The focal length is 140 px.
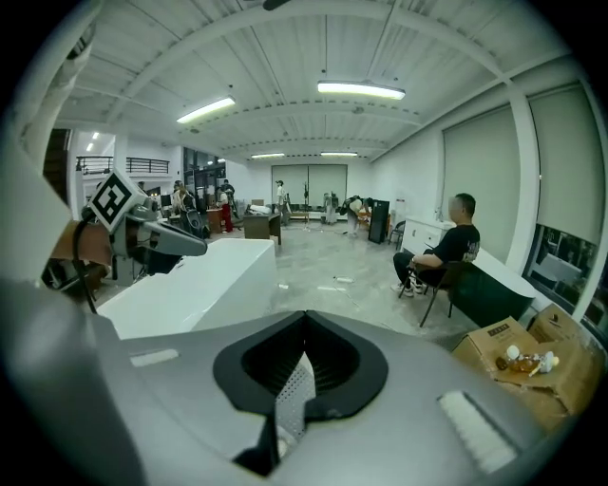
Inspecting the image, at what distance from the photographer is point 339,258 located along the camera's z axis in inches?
97.55

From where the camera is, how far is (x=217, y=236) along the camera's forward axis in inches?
143.10

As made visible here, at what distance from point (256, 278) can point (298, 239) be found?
252.2 cm

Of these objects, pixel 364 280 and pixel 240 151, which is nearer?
pixel 364 280

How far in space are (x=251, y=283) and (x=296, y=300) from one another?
2.055 ft

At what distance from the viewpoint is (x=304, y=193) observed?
15.660ft

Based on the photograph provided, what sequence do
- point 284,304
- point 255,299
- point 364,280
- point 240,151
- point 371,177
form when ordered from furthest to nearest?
point 371,177
point 240,151
point 364,280
point 284,304
point 255,299

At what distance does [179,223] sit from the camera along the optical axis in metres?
2.626

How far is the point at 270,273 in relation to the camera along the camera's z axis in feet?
4.706

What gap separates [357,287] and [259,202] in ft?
14.186

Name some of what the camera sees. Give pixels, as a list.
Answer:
- chair [455,274]

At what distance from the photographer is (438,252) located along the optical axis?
0.831 metres

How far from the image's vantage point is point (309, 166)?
14.837 feet

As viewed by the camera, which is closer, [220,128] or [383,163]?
[220,128]

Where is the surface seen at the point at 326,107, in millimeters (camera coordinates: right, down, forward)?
(352, -2365, 2024)

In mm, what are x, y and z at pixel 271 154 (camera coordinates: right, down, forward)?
(-1186, -2794, 4253)

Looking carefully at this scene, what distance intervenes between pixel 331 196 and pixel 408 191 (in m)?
2.439

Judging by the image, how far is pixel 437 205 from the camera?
6.655ft
